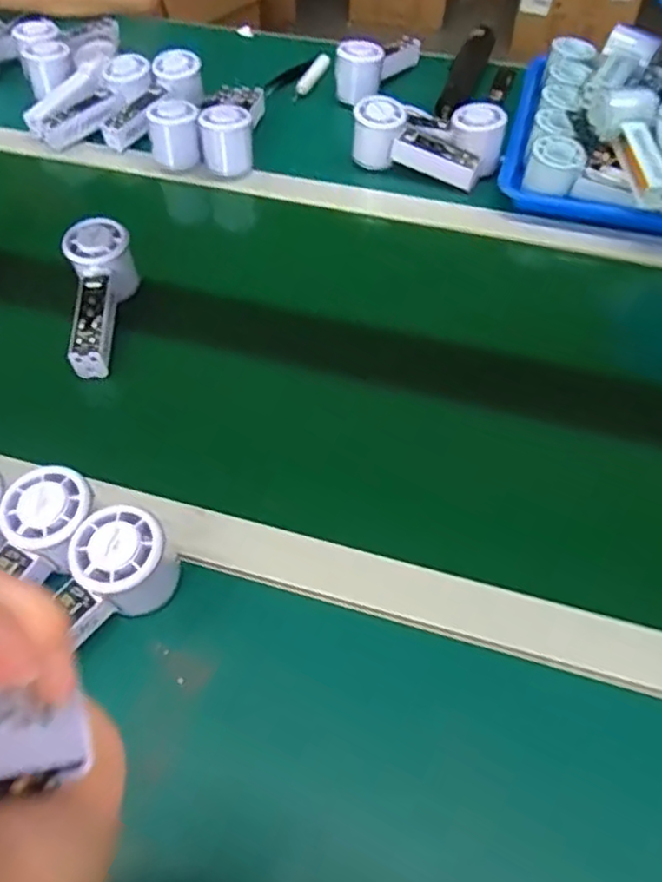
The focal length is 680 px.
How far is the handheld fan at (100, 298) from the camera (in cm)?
60.5
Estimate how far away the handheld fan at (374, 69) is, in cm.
88.8
